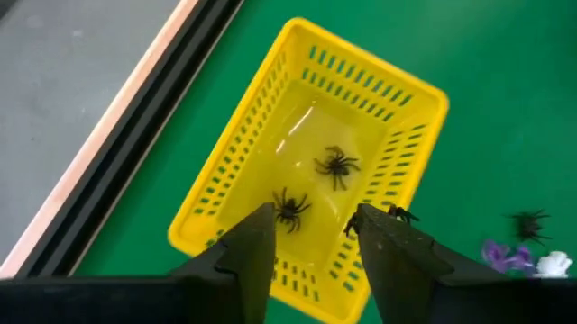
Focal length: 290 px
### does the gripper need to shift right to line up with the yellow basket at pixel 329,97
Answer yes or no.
Yes

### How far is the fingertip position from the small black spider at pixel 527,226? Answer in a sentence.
The Euclidean distance from the gripper fingertips to the small black spider at pixel 527,226 is 21.8 cm.

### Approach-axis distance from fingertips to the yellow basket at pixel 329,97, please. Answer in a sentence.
The approach-axis offset between the TCP and the yellow basket at pixel 329,97 is 13.3 cm.

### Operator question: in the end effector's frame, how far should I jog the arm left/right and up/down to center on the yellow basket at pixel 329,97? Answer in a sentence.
The sideways and vertical offset from the gripper's axis to the yellow basket at pixel 329,97 is 1.9 cm right and 2.7 cm up.

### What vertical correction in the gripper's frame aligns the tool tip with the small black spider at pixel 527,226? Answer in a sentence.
In the gripper's frame, the vertical correction needed to align with the small black spider at pixel 527,226 is 7.0 cm down.

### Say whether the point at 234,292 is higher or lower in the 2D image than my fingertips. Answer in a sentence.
In the 2D image, the point at 234,292 appears lower than the fingertips.

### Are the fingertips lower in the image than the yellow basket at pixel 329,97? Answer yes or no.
Yes.

